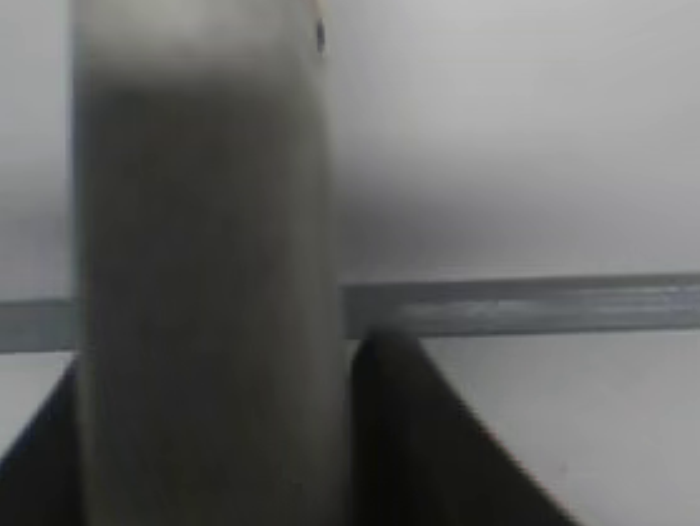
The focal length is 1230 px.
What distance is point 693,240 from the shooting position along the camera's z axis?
0.179 meters

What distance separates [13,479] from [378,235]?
9.7cm

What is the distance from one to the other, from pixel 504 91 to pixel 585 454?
57 millimetres

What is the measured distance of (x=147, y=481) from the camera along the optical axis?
0.092 metres

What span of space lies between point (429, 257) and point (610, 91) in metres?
0.035

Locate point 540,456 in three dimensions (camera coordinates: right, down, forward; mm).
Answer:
(29, 29, 193)

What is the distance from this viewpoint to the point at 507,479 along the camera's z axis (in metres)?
0.092

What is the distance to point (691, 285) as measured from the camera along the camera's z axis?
7.14 inches

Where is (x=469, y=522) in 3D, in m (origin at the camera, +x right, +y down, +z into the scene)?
(0.008, 0.017, 0.085)

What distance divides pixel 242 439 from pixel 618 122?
0.332 feet

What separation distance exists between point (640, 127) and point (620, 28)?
0.014 meters

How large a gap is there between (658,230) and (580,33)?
30mm

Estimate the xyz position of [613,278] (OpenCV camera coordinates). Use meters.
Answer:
(0.038, 0.002, 0.182)

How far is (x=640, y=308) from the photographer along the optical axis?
0.183m

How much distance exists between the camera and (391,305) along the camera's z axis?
18.5cm

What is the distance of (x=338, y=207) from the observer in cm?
18.2

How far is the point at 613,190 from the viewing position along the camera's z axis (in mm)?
178

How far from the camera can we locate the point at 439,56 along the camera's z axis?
17.5 centimetres
